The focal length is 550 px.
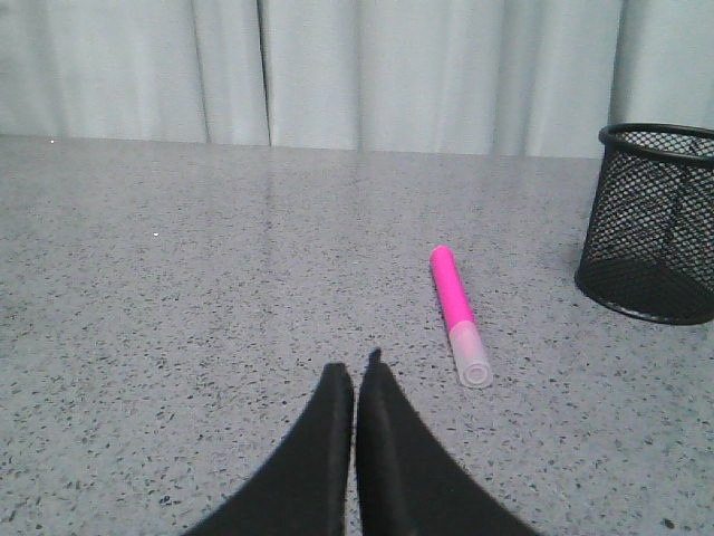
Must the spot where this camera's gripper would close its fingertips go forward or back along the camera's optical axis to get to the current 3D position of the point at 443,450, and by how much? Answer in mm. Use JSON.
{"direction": "back", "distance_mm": 36}

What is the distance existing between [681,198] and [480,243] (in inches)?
5.74

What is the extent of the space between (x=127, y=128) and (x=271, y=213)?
302 millimetres

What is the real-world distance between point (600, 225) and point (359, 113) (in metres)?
0.38

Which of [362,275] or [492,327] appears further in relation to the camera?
[362,275]

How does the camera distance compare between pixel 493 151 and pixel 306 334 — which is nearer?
pixel 306 334

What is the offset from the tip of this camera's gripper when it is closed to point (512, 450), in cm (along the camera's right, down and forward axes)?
(6.2, 4.8, 10.3)

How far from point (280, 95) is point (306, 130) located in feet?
0.16

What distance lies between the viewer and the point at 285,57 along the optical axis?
0.61m

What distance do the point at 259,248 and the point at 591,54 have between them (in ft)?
1.49

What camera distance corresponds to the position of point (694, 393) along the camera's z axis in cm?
25.7

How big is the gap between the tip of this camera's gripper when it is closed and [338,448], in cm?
3.7

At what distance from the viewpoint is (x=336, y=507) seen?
0.214 ft

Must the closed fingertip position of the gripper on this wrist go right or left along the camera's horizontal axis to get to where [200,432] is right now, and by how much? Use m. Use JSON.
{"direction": "left", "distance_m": 0.063}

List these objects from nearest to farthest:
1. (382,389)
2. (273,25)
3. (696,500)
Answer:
(382,389)
(696,500)
(273,25)

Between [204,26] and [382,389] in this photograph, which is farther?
[204,26]

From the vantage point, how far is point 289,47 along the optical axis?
0.60 meters

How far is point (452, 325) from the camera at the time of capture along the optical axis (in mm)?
284

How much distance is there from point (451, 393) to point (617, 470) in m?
0.07

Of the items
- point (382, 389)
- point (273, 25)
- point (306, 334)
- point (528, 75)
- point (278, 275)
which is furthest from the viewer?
point (528, 75)

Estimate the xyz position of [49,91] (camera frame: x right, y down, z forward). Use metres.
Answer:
(-0.349, -0.175, 0.629)

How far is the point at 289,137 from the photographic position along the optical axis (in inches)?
25.41

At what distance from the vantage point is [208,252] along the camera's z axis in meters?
0.38

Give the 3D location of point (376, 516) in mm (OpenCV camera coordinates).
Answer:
(3, 36, 75)

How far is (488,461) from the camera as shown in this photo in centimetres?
21.4

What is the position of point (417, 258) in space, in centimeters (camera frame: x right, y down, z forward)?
(4.2, 0.9, 38.1)

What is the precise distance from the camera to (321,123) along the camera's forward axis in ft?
2.10
